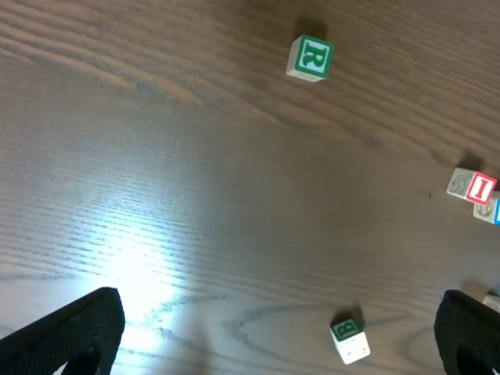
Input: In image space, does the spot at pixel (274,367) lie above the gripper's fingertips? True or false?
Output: false
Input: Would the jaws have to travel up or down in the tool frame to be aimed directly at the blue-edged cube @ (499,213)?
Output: down
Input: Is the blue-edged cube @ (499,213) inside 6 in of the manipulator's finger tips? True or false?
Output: false
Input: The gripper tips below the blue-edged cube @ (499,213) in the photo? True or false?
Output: true
